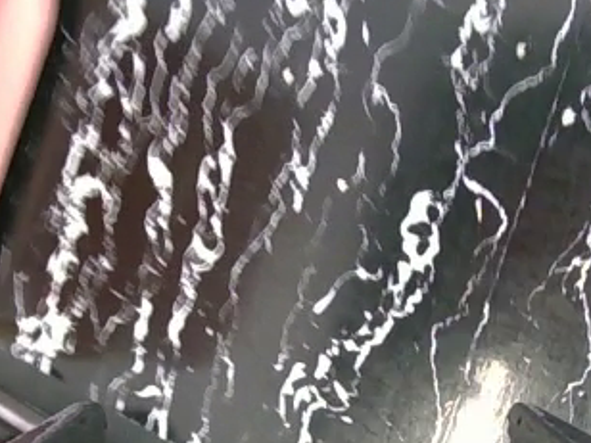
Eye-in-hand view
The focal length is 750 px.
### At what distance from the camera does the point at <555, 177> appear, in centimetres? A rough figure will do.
Around 39 centimetres.

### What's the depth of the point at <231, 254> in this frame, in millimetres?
Around 505 millimetres.

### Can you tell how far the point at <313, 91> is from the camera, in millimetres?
Around 494 millimetres.

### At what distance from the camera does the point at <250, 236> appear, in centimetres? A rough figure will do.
Around 50 centimetres.

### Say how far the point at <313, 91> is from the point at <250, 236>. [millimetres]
Around 102 millimetres.

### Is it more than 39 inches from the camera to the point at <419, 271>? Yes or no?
No.

